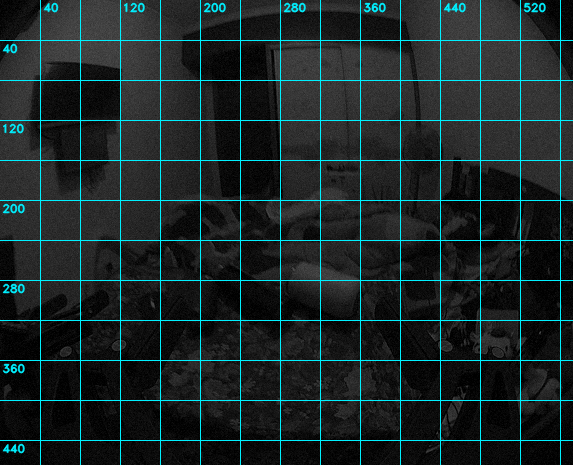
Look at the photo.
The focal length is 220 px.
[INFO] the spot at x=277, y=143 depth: 209.4 centimetres
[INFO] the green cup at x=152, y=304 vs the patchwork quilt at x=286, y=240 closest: the green cup
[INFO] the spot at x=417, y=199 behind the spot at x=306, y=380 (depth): 173.0 centimetres
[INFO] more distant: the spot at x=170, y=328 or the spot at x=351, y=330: the spot at x=351, y=330
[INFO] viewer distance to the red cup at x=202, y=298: 41.0 centimetres
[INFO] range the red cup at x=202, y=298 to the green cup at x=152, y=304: 10.8 centimetres
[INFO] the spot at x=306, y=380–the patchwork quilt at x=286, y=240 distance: 66.4 centimetres
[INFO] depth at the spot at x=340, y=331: 37.6 centimetres
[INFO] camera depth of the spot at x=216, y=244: 92.5 centimetres
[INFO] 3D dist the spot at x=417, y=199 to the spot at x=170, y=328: 250.5 centimetres
